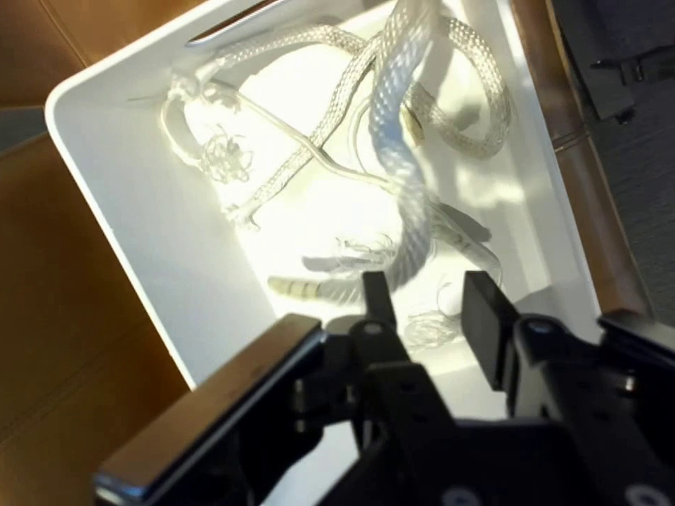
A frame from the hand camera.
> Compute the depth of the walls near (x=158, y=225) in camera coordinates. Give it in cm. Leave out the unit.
42.2
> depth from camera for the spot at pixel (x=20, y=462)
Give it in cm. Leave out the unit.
37.5
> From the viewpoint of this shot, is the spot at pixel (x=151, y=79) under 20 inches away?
yep
